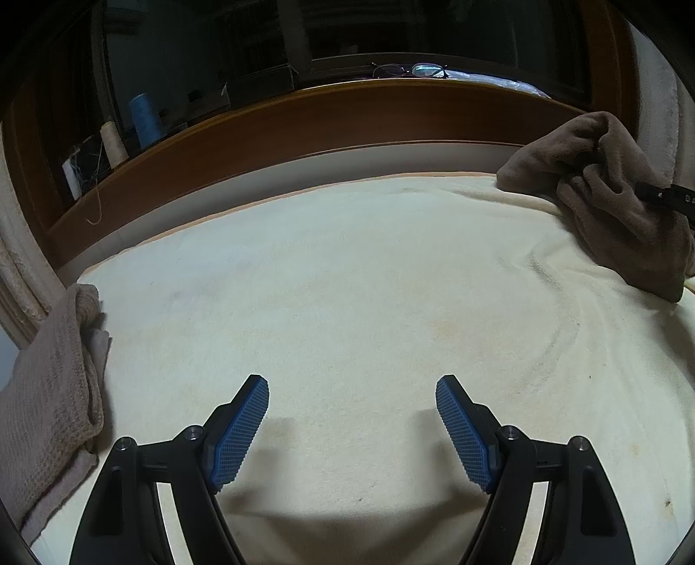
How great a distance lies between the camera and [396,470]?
0.345ft

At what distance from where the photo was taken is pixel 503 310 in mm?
157

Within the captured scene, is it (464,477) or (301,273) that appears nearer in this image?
(464,477)

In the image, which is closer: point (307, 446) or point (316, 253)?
point (307, 446)

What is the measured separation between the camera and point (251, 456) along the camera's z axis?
0.385 ft

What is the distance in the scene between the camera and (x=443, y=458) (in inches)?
4.13

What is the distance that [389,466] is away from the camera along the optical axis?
0.107 meters

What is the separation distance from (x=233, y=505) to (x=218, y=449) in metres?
0.071

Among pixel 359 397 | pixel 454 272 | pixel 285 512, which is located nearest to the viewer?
pixel 285 512

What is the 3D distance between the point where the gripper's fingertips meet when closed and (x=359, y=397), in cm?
1.7

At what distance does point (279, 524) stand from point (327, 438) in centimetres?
5.3

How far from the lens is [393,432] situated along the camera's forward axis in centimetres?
11.8

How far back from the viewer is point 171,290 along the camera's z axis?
236mm

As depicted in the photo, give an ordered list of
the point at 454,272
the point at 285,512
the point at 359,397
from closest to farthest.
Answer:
the point at 285,512
the point at 359,397
the point at 454,272

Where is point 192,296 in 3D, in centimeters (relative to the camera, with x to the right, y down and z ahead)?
(-14.6, -0.4, 22.1)

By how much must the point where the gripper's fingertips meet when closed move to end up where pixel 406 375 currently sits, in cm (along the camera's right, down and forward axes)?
(3.1, 0.5, 0.7)

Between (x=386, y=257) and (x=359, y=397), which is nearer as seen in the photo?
(x=359, y=397)

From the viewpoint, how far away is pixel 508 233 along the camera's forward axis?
0.696ft

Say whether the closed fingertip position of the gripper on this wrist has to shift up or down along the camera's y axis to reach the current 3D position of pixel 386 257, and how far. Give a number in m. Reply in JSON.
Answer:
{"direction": "up", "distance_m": 0.069}

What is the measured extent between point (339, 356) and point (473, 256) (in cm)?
13.3

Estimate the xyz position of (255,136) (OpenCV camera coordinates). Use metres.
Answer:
(-0.127, -0.226, 0.302)

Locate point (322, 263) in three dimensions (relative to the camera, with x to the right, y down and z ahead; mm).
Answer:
(-21, -31, 218)

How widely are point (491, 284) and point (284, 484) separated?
0.595 feet

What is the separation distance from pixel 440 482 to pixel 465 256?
16.4 centimetres

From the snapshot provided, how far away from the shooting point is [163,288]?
24.2 cm

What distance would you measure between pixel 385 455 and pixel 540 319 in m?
0.131

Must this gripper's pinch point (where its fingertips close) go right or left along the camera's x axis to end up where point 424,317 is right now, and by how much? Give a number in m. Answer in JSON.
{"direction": "right", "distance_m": 0.048}
